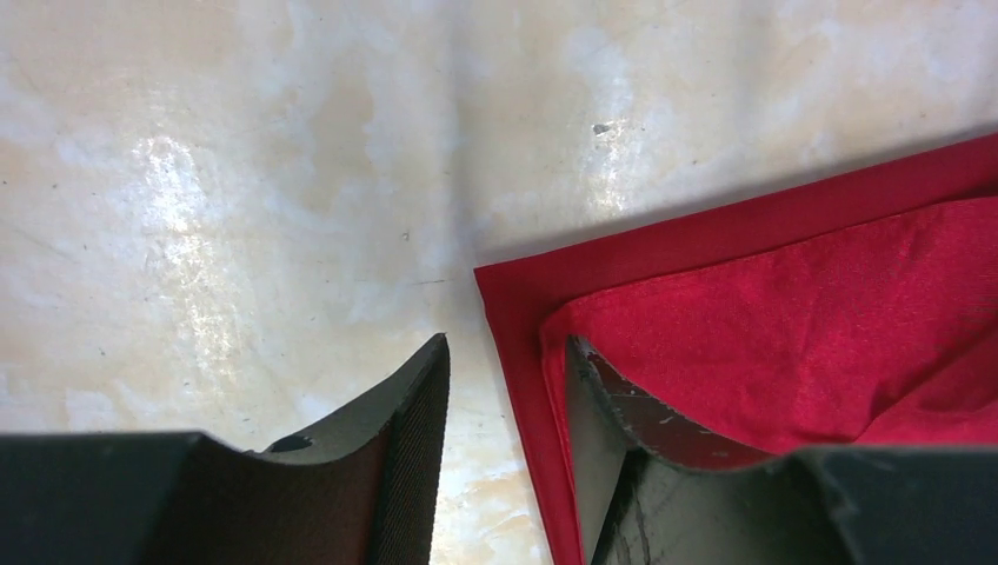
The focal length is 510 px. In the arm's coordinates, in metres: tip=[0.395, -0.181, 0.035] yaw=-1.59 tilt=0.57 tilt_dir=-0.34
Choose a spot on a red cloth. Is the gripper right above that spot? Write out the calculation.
Red cloth: pixel (791, 308)
Spot straight below the gripper: (498, 328)
Offset right in the image ≈ 0.104 m
Offset up in the image ≈ 0.000 m
Image right, in the arm's axes = (cos(yaw), sin(yaw)) = (cos(-1.59), sin(-1.59)) = (-0.019, -1.000)
Image up, in the arm's axes = (-sin(yaw), cos(yaw)) = (1.000, -0.019)
Move = offset right × image right + offset up × image up = 0.104 × (-0.019, -1.000) + 0.000 × (1.000, -0.019) = (-0.002, -0.104) m
New position = tip + move = (0.395, -0.181) + (-0.002, -0.104) = (0.393, -0.285) m
Length of the move = √((-0.002)² + (-0.104)²) = 0.104 m
Lined up (within 0.02 m)? 0.104 ≥ 0.02, so no
